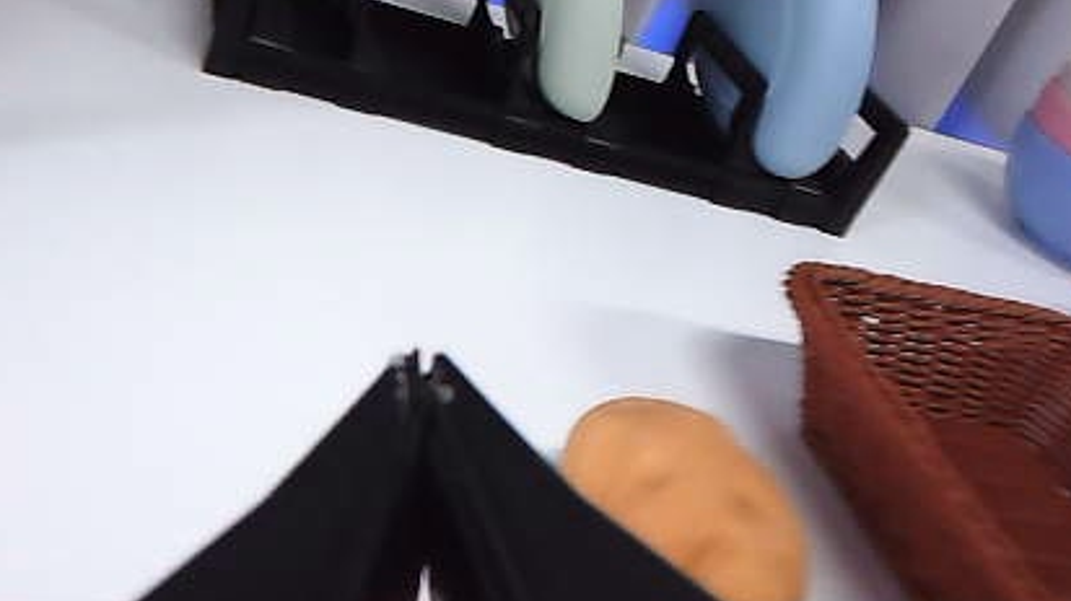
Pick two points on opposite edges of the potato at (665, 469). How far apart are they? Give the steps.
True size: about 8.2 cm
Opposite edges: (589, 412), (807, 575)
Size in the image = sqrt((807 - 589)^2 + (575 - 412)^2) = 272 px
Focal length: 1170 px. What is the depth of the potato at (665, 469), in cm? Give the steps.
Depth = focal length * true size / size in the image = 1170 * 8.2 / 272 = 35.3 cm
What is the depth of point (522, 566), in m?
0.084
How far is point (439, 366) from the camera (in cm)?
12.9
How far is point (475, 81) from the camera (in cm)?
66.8
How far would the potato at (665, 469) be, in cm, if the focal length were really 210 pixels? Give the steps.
Depth = focal length * true size / size in the image = 210 * 8.2 / 272 = 6.3 cm
